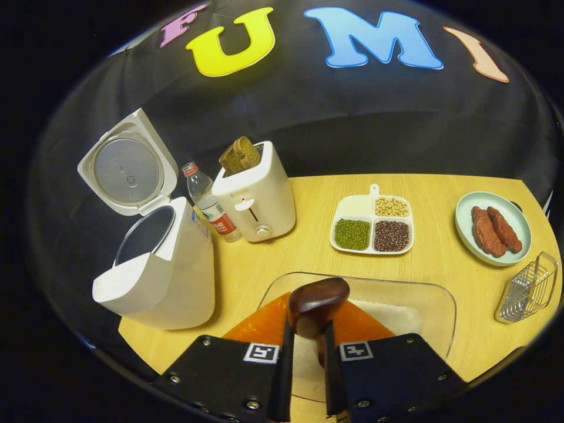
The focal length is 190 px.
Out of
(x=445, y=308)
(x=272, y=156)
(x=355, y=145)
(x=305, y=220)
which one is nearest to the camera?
(x=445, y=308)

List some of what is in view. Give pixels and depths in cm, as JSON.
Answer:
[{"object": "white rice cooker", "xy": [156, 276], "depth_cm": 19.4}, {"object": "dark brown wooden spoon", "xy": [316, 302], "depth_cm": 8.1}]

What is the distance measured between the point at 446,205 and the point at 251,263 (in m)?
0.461

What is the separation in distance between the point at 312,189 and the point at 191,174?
0.324m

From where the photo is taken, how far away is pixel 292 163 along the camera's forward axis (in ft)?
1.966

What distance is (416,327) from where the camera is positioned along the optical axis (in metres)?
0.159

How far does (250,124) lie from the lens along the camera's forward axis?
0.527m

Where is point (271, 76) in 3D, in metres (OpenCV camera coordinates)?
(-0.048, -0.432, 0.400)

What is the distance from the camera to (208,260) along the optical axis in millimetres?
355

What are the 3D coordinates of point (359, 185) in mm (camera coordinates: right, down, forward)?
(204, -78, 464)

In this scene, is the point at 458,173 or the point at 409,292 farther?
the point at 458,173

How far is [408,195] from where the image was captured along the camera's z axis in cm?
37.2

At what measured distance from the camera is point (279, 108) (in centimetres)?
47.2

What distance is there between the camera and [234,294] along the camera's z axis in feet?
1.098

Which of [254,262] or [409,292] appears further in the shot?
[254,262]

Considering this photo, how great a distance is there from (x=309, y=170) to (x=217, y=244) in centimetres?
38.3

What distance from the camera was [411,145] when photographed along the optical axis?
42.4 cm

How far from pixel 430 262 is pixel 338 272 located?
0.167 m
